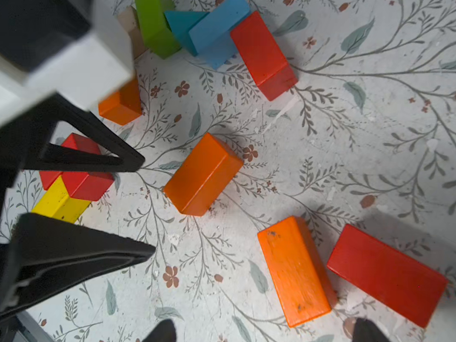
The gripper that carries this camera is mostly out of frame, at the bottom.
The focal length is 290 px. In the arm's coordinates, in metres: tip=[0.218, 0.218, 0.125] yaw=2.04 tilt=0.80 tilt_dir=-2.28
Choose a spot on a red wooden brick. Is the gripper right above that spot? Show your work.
Red wooden brick: pixel (387, 275)
Spot straight below the gripper: (323, 301)
Gap right in the image ≈ 0.037 m
Gap up in the image ≈ 0.015 m
Image right, in the arm's axes = (cos(yaw), sin(yaw)) = (cos(2.04), sin(2.04)) = (-0.452, 0.892)
Image up, in the arm's axes = (-sin(yaw), cos(yaw)) = (-0.892, -0.452)
Move = gap right × image right + gap up × image up = 0.037 × (-0.452, 0.892) + 0.015 × (-0.892, -0.452) = (-0.030, 0.026) m
Goal = tip + move = (0.218, 0.218) + (-0.030, 0.026) = (0.188, 0.244) m
Distance to move = √((-0.030)² + 0.026²) = 0.040 m
Lined up (within 0.02 m)? 0.040 ≥ 0.02, so no
